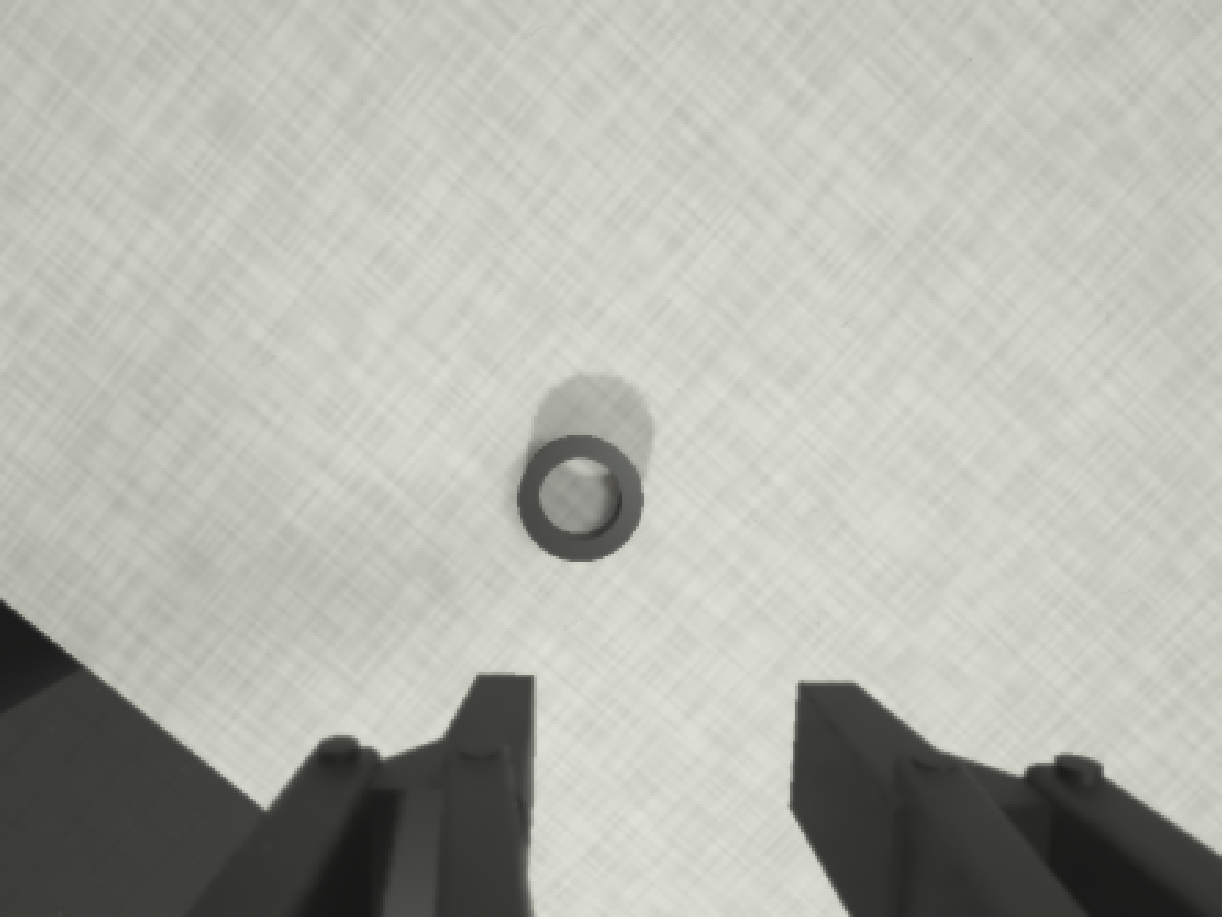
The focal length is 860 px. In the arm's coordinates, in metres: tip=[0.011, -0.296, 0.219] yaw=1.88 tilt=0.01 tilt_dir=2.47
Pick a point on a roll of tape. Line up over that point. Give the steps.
Roll of tape: pixel (587, 541)
Going straight down, the gripper lands at: (594, 520)
Gap right in the picture ~ -0.004 m
Gap up in the picture ~ -0.005 m
Picture right, in the arm's axes = (cos(yaw), sin(yaw)) = (cos(1.88), sin(1.88)) = (-0.304, 0.953)
Picture up, in the arm's axes = (-sin(yaw), cos(yaw)) = (-0.953, -0.304)
Move = gap right * picture right + gap up * picture up = -0.004 * (-0.304, 0.953) + (-0.005) * (-0.953, -0.304) = (0.006, -0.002) m
Goal = tip + move = (0.011, -0.296) + (0.006, -0.002) = (0.017, -0.298) m
Distance to move = sqrt(0.006**2 + (-0.002)**2) = 0.006 m
Lined up to begin with (within 0.02 m)? 0.006 < 0.02, so yes
